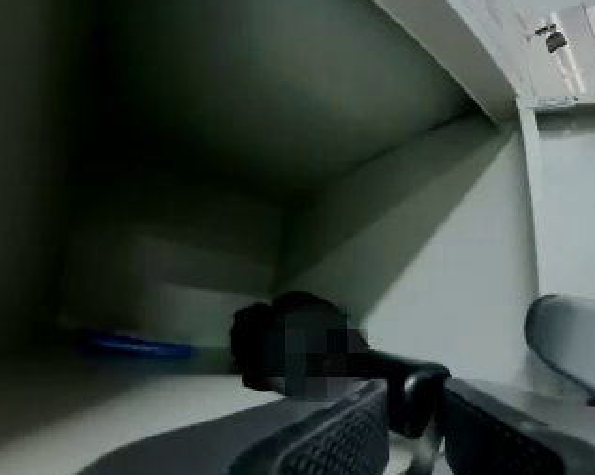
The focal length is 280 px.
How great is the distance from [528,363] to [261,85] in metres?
0.28

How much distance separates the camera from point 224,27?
181 millimetres

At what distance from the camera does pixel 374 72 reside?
0.19 meters

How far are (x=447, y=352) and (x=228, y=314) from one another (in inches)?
12.89

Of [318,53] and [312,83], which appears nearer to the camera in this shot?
[318,53]

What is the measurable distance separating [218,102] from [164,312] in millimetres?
269

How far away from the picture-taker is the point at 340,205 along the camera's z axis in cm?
34.1

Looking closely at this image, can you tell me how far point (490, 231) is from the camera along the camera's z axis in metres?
0.16

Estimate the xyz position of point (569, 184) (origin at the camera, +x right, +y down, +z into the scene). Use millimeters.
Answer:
(159, -35, 116)

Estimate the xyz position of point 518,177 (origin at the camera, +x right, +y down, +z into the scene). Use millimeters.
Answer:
(140, -42, 144)

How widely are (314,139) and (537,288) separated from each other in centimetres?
24.7

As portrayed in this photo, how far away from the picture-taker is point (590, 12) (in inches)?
68.94

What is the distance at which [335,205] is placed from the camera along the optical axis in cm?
35.3

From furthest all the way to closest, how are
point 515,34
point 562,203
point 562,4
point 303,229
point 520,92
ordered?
1. point 562,4
2. point 303,229
3. point 515,34
4. point 520,92
5. point 562,203

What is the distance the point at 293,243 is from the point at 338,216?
114 millimetres

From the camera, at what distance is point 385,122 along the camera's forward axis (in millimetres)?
240

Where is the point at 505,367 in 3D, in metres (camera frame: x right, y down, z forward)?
(0.116, 0.079, 0.125)

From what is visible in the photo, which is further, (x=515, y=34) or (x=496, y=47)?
(x=515, y=34)

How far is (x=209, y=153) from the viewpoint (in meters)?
0.36

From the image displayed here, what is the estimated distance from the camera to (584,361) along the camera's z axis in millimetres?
49

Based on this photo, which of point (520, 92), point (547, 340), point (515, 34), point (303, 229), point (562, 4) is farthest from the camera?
point (562, 4)

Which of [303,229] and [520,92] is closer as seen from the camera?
[520,92]

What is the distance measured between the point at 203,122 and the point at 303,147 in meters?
0.11
